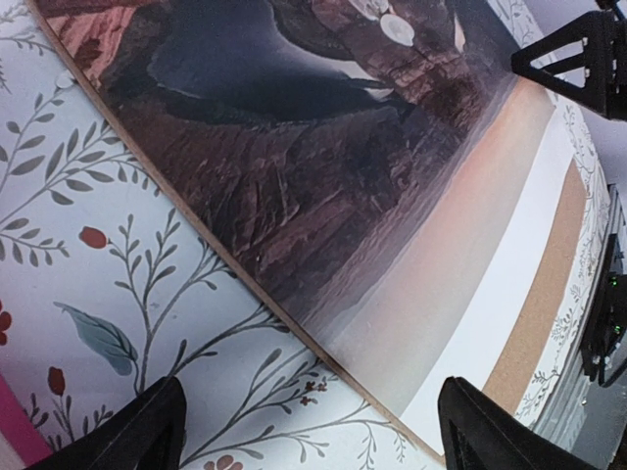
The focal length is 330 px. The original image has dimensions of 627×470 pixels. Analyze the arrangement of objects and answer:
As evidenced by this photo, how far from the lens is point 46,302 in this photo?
80mm

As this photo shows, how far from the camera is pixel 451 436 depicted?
0.082 meters

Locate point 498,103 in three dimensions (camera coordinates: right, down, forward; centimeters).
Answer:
(13.1, -8.9, 19.7)

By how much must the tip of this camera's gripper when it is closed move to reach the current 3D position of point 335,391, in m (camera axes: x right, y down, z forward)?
(0.009, 0.011, 0.027)

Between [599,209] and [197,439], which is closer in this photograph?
[197,439]

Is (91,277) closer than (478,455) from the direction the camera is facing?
No

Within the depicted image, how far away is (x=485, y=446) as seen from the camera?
0.205 ft

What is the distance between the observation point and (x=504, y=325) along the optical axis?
0.172 meters

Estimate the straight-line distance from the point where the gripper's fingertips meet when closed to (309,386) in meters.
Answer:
0.023

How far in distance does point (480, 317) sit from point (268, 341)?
0.389 ft

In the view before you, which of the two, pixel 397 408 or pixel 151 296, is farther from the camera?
pixel 397 408

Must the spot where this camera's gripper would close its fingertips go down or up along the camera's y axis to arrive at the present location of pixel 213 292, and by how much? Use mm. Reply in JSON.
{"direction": "up", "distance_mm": 31}

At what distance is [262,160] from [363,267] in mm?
57

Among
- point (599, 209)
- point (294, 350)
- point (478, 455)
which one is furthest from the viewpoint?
point (599, 209)

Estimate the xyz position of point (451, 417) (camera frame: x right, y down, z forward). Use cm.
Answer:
(4.2, 5.6, 8.4)

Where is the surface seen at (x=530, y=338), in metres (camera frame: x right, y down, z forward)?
(0.152, 0.075, 0.189)

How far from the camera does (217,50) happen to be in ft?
0.365

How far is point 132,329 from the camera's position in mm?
92

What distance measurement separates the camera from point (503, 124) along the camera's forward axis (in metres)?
0.195

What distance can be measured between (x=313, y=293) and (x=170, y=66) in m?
0.098

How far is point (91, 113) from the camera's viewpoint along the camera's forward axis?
0.091 meters

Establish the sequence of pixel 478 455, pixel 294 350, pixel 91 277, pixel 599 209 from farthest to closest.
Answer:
pixel 599 209 → pixel 294 350 → pixel 91 277 → pixel 478 455

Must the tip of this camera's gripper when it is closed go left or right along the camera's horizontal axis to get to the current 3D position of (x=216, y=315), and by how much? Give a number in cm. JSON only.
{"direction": "left", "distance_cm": 3.2}

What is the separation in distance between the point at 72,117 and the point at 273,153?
0.074 meters

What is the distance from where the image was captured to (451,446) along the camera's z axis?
8.0cm

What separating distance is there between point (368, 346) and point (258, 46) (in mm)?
129

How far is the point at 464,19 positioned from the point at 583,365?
0.346m
